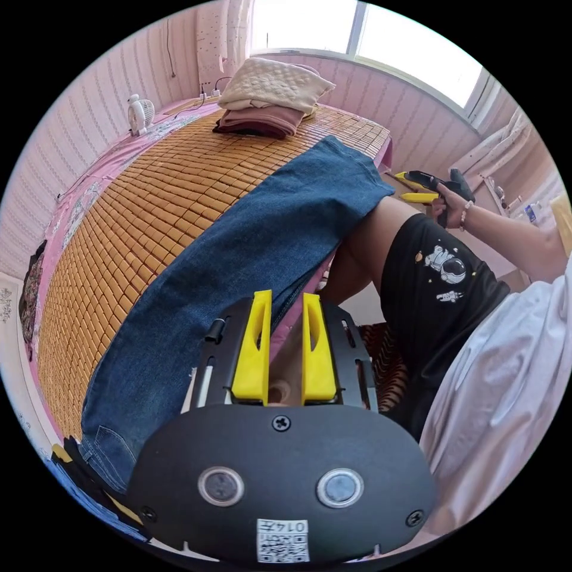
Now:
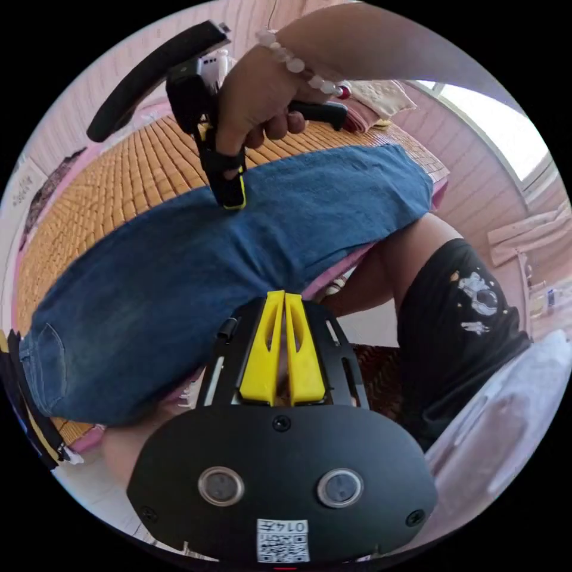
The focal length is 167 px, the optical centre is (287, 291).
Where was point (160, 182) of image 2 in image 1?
[139, 269]
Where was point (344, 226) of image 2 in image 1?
[306, 252]
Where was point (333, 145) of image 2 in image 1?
[270, 166]
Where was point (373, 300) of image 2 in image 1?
[359, 285]
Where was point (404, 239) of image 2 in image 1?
[365, 230]
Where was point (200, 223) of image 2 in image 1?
[193, 300]
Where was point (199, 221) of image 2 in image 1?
[191, 299]
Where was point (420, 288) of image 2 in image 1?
[390, 274]
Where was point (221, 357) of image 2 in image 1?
on the gripper
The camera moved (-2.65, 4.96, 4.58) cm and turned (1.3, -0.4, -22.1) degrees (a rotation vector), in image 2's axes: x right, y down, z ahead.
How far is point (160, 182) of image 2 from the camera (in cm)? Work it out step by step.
In image 1: (139, 269)
Lens distortion: too large to triangulate
Estimated depth ≈ 20.6 cm
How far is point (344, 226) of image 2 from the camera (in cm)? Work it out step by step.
In image 1: (306, 252)
Lens distortion: too large to triangulate
Estimated depth ≈ 21.0 cm
